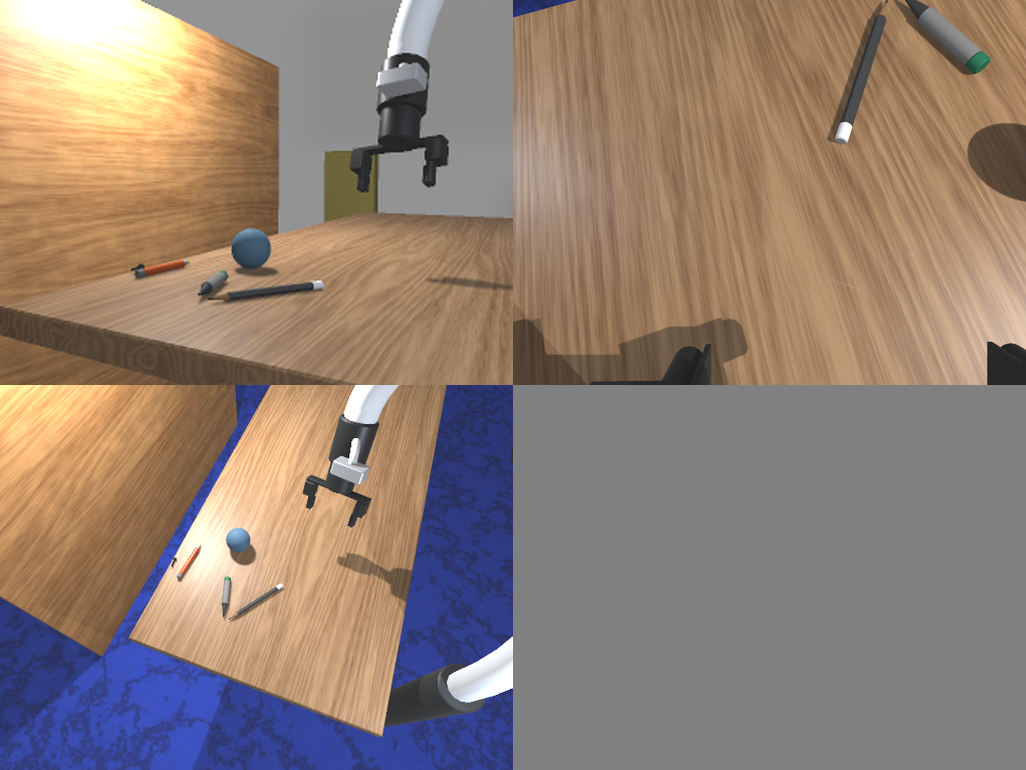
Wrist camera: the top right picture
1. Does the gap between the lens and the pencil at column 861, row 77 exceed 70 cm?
No
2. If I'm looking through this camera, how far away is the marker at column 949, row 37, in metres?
0.282 m
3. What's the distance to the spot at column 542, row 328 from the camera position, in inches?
9.6 in
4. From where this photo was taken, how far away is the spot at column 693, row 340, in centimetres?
23.2 cm
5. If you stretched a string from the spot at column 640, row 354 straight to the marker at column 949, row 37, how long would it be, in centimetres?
31.9 cm
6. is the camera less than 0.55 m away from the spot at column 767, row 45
Yes
